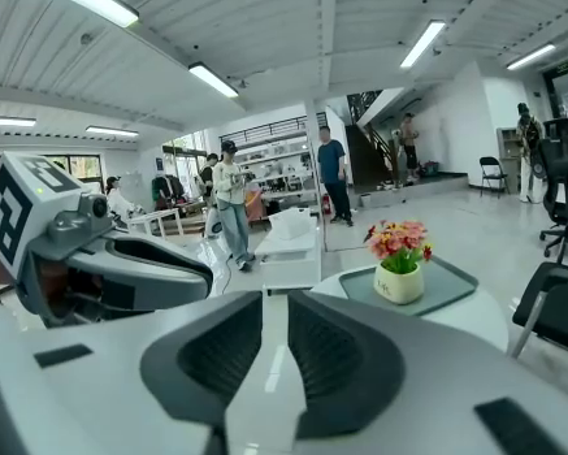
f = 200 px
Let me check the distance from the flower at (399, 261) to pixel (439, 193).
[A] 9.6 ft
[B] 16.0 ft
[B]
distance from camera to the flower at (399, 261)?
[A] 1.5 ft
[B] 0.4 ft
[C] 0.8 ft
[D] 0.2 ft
[A]
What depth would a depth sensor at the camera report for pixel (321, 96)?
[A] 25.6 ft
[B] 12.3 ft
[B]
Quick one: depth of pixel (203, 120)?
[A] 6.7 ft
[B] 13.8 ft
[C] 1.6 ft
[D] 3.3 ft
[B]
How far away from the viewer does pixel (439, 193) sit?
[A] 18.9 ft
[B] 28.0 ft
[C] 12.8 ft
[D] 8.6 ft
[C]
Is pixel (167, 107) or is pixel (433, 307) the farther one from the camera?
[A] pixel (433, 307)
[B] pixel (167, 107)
[B]
